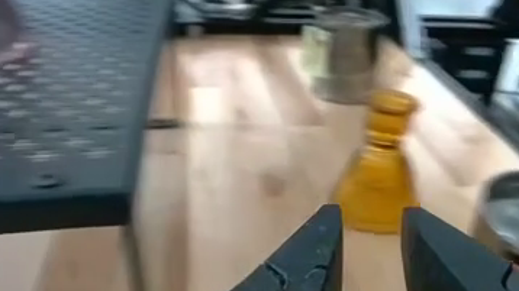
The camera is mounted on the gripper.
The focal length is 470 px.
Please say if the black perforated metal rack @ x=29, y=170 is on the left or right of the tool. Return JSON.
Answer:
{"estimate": "left"}
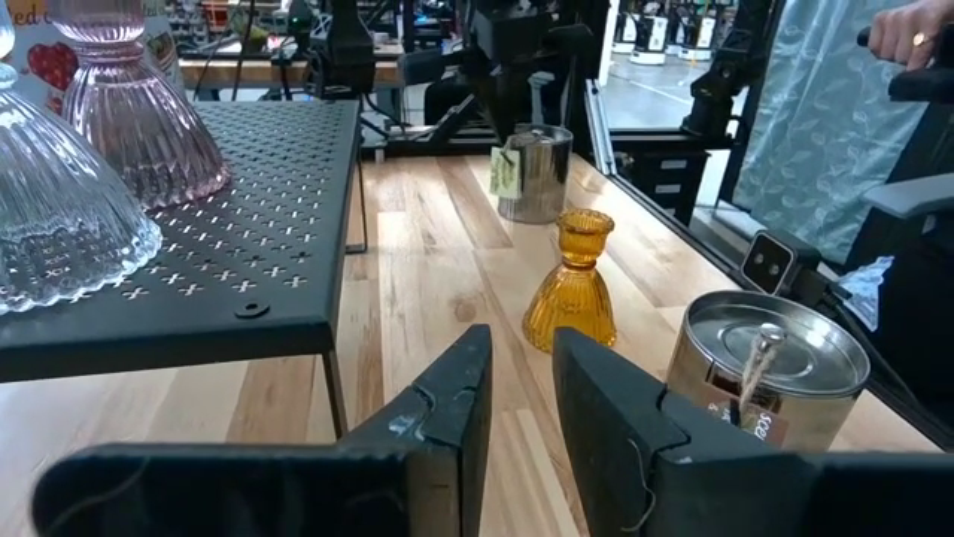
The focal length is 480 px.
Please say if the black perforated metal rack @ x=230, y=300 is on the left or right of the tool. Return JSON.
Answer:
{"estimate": "left"}
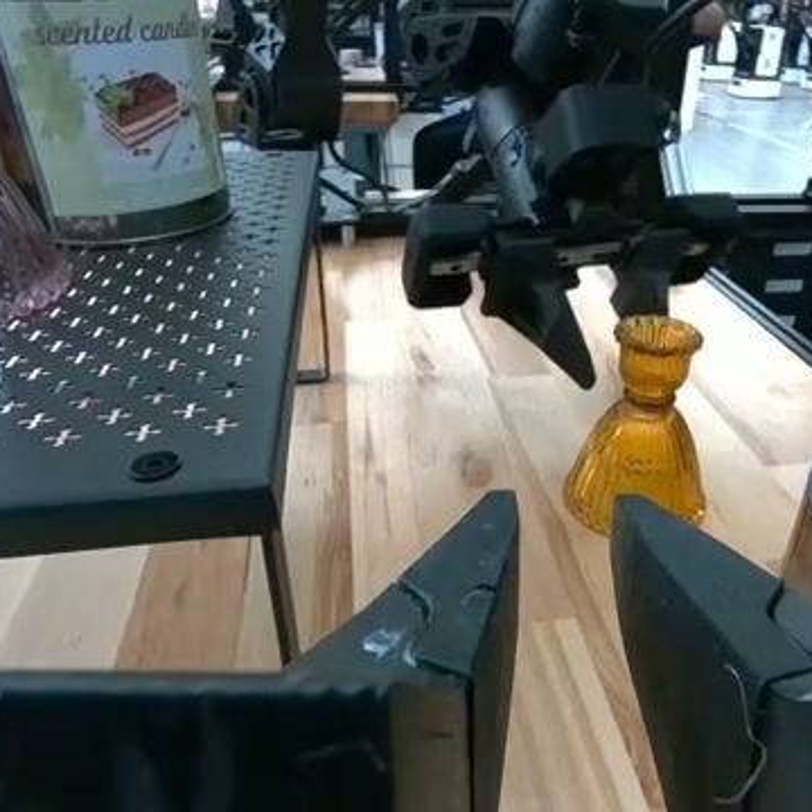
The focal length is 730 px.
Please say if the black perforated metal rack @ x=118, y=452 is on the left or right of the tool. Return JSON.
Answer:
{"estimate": "left"}
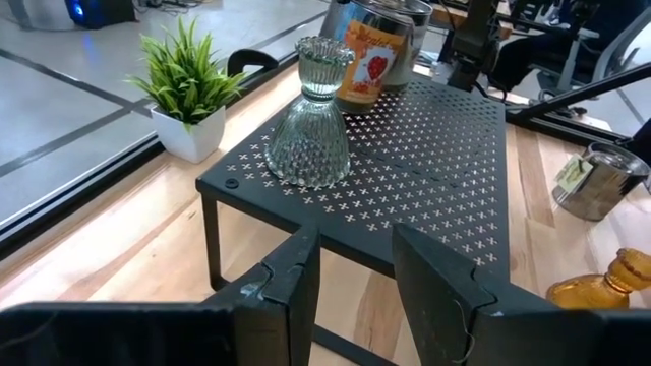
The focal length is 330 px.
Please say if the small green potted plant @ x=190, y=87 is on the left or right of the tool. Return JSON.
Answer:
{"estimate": "left"}
